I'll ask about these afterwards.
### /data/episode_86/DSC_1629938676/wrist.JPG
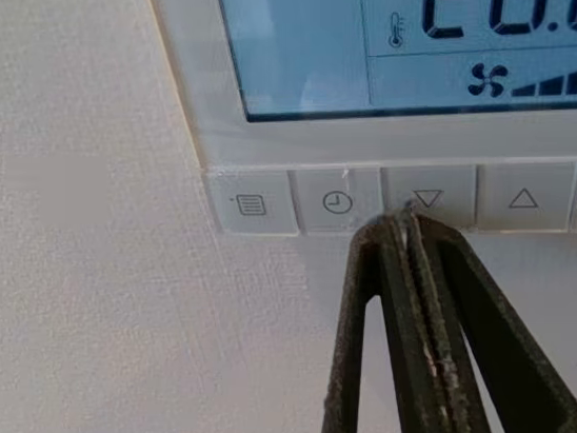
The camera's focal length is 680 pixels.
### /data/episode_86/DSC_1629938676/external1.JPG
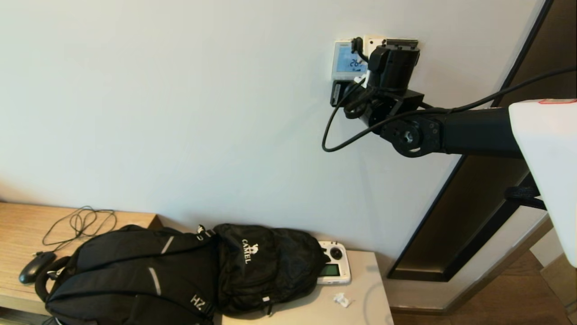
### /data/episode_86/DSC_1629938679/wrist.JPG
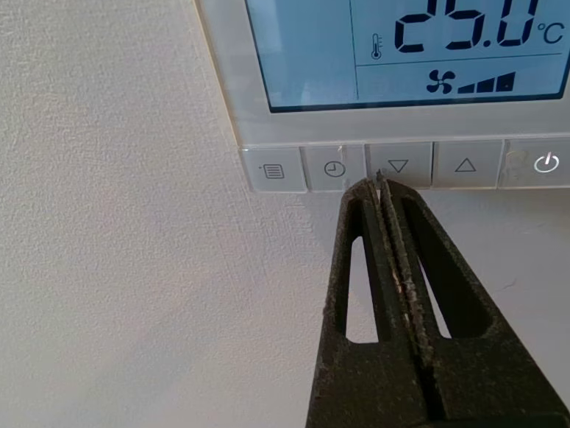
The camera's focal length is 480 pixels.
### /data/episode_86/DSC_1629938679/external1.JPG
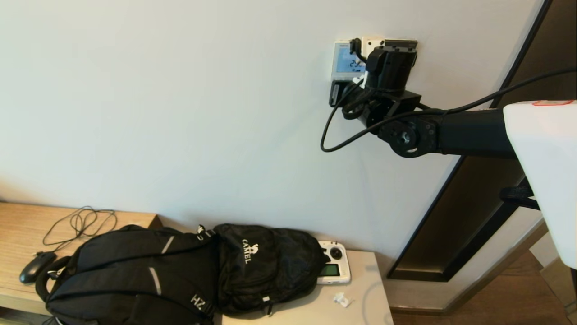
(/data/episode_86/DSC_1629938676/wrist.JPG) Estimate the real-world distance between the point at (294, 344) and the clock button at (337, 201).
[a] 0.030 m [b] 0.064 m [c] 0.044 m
[b] 0.064 m

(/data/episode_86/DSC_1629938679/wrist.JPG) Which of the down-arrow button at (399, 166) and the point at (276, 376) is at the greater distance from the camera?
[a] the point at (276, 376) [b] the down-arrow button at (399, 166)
[a] the point at (276, 376)

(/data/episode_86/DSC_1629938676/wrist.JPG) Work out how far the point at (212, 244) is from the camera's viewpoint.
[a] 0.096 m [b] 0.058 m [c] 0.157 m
[c] 0.157 m

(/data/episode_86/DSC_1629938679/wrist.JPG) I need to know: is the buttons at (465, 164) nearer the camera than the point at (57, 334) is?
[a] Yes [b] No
[a] Yes

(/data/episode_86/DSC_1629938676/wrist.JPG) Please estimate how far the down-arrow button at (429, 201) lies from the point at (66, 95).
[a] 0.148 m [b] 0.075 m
[b] 0.075 m

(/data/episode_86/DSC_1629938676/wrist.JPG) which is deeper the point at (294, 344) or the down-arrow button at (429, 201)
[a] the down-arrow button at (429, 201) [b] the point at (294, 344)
[b] the point at (294, 344)

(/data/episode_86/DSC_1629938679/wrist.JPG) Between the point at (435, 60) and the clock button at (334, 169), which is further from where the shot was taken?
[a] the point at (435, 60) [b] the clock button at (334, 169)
[b] the clock button at (334, 169)

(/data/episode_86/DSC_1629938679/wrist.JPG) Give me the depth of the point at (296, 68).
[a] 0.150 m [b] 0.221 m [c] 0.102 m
[c] 0.102 m

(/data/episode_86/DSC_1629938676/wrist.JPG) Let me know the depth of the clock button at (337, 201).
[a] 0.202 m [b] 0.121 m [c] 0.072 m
[b] 0.121 m

